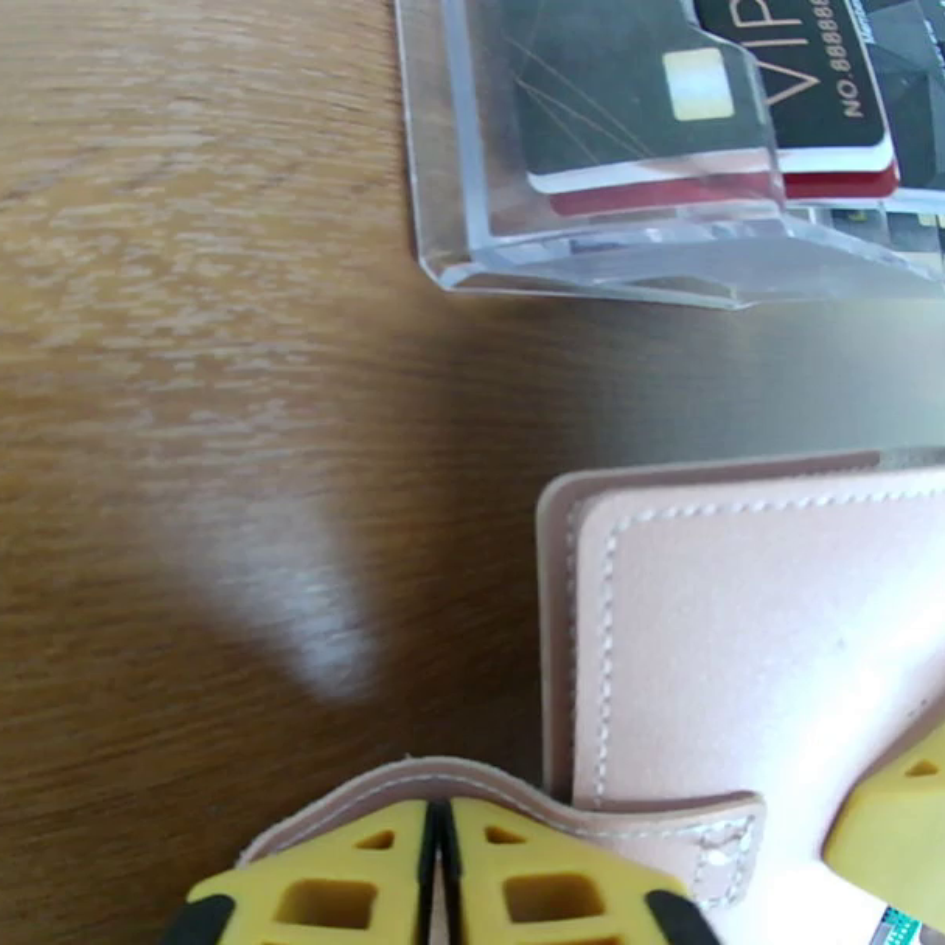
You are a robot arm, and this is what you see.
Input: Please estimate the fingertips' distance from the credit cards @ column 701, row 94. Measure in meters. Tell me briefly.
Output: About 0.104 metres straight-line.
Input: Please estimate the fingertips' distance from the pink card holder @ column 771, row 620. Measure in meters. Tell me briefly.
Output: About 0.053 metres straight-line.
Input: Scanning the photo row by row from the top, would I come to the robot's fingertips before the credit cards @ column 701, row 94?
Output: No.
